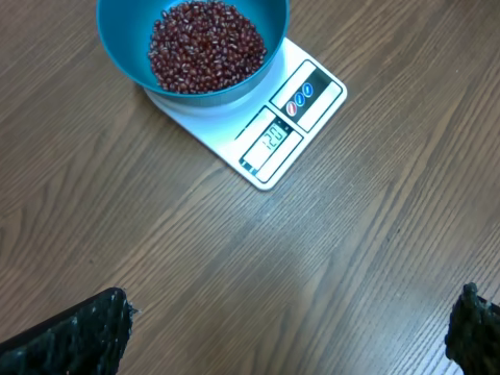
Q: Self-check: in my camera frame, up or down to aim at the bowl at (116, 51)?
A: Up.
Q: Where does the bowl at (116, 51) sit, left or right, with respect to the gripper?
A: Left.
Q: what's the forward distance to the bowl at (116, 51) from the fingertips along the approach axis
A: Approx. 24.5 centimeters.
